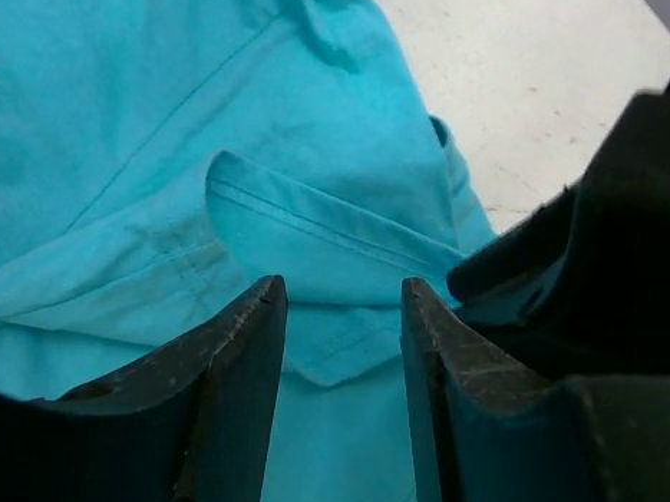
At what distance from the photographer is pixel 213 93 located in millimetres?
234

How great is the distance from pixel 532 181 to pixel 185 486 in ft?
0.886

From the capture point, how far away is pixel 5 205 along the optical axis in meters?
0.195

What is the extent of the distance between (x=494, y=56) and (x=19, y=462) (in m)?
0.317

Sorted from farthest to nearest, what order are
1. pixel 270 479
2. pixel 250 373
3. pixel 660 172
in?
pixel 270 479 > pixel 250 373 > pixel 660 172

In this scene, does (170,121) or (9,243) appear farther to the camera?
(170,121)

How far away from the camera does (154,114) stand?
224mm

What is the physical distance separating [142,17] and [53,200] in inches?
3.41

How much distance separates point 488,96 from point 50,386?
24.7cm

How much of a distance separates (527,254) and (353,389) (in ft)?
0.353

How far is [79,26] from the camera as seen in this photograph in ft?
0.723

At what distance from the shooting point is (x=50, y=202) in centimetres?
20.2

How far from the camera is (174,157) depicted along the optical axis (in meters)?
0.223

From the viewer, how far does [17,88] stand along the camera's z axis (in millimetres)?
207

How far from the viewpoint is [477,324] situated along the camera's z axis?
131 millimetres

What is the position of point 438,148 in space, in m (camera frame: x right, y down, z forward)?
(0.043, -0.043, 0.230)

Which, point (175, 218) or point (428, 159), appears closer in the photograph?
point (175, 218)

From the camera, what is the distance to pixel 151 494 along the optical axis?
62 mm

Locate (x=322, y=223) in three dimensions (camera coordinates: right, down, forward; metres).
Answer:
(-0.005, -0.012, 0.235)

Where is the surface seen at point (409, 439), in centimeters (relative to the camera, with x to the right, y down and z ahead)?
(3.1, 7.9, 23.8)

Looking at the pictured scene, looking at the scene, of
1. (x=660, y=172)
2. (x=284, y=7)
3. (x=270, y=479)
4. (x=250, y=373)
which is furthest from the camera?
(x=284, y=7)

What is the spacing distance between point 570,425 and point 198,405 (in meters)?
0.054
